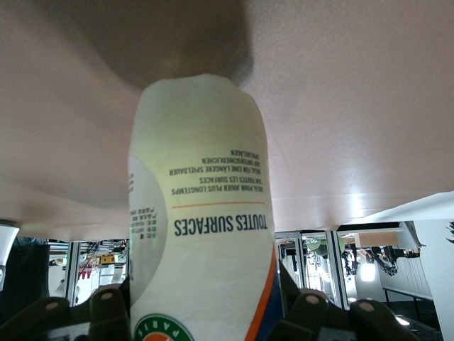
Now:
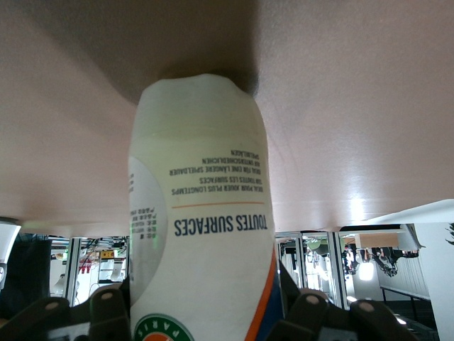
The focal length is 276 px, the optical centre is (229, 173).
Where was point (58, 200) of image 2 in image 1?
[56, 200]
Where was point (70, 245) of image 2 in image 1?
[69, 250]
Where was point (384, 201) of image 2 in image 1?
[381, 195]
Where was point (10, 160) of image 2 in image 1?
[7, 156]
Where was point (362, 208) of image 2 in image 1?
[360, 204]
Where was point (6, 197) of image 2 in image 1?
[3, 197]
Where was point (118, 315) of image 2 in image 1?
on the gripper
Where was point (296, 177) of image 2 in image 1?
[292, 170]
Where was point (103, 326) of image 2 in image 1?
on the gripper
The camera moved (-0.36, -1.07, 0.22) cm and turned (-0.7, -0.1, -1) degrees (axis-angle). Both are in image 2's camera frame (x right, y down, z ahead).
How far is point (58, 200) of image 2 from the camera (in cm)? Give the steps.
In image 1: (56, 200)
Lens distortion: small
Corrected for the turn = (56, 200) rotated by (0.7, 0.1, 1) degrees = (56, 194)
Parallax in y = 194 - 200 = -6 px, too small to triangulate
Depth by eye ~ 43.6 cm
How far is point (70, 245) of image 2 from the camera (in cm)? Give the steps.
In image 1: (69, 250)
Lens distortion: small
Corrected for the turn = (69, 250) rotated by (0.7, 0.1, 1) degrees = (69, 244)
Parallax in x = 69 - 70 = -1 px, too small to triangulate
Depth by eye ~ 134.7 cm
